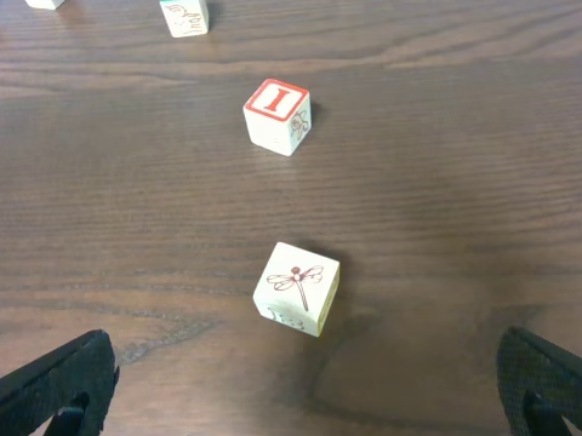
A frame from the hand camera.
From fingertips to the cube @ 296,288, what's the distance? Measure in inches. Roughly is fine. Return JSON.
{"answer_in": 3}
